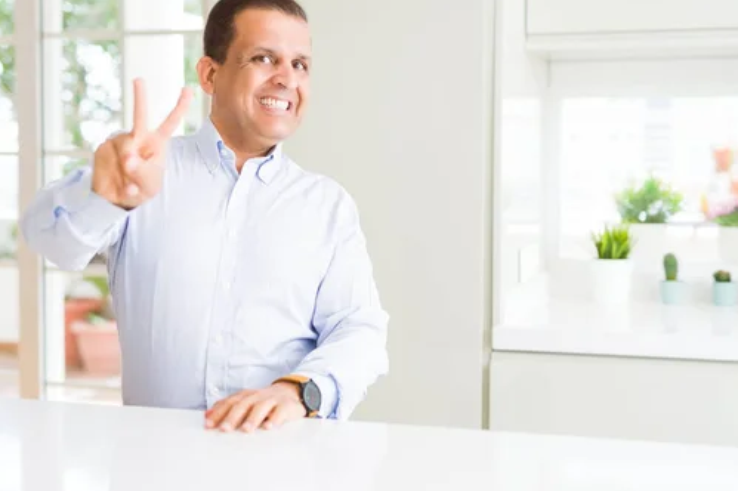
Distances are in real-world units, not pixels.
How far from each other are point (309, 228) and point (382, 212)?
0.76m

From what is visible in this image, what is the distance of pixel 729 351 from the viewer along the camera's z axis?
8.17 feet

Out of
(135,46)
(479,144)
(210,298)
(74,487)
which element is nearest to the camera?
(74,487)

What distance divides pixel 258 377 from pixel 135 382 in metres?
0.24

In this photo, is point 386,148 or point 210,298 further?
point 386,148

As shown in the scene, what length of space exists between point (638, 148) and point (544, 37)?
2.28ft

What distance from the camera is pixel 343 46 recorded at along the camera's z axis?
265cm

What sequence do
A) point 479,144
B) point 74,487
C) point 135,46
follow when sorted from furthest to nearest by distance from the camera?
point 135,46 → point 479,144 → point 74,487

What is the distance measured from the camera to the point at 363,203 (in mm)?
2661

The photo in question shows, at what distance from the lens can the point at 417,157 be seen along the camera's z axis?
262 cm

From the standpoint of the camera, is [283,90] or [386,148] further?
[386,148]

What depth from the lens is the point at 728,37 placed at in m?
2.78

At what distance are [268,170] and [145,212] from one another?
24 cm

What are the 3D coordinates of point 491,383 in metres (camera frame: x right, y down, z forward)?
(0.31, 0.35, 2.61)

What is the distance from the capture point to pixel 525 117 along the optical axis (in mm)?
2990

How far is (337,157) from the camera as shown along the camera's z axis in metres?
2.68

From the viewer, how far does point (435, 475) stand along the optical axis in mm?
1168

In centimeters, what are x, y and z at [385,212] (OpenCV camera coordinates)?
(4, -9, 265)

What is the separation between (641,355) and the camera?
2527 millimetres

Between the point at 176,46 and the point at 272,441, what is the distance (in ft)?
6.57

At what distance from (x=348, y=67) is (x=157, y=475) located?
66.4 inches

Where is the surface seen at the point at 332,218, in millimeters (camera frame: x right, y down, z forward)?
(-71, -53, 1942)

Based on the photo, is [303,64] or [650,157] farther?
[650,157]
